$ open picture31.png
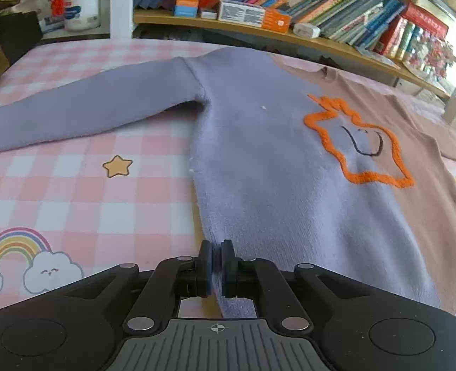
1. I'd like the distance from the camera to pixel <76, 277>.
Around 14.1cm.
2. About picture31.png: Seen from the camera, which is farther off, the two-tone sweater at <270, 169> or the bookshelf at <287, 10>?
The bookshelf.
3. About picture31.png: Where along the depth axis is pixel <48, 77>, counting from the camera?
Around 29.1cm.
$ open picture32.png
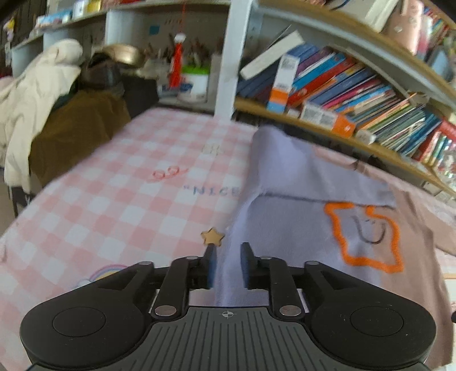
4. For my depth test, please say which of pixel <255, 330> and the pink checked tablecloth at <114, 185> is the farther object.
The pink checked tablecloth at <114, 185>.
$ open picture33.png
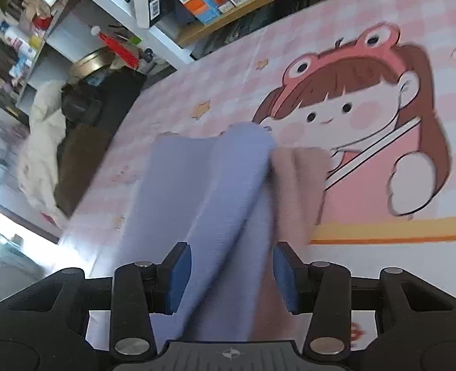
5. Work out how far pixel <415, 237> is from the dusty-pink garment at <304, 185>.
Around 9.2cm.
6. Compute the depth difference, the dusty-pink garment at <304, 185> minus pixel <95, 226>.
Around -29.5cm.
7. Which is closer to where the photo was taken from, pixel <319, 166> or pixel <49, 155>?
Pixel <319, 166>.
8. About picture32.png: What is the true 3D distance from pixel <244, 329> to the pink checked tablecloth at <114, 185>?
Around 27.3cm.
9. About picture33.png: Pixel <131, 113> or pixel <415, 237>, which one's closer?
Pixel <415, 237>.
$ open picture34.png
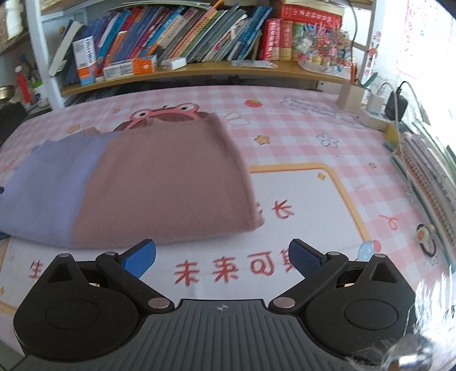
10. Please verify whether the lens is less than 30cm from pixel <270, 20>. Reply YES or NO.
NO.
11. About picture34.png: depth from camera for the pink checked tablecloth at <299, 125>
Around 37.0cm.
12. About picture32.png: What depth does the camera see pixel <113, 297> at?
Around 6.1cm.
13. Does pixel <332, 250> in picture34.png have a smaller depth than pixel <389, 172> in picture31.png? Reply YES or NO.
YES.
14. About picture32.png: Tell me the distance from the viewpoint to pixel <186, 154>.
Around 34.7cm.
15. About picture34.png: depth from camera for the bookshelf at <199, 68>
Around 49.6cm.
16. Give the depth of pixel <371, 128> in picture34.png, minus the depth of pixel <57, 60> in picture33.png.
-74.7cm.
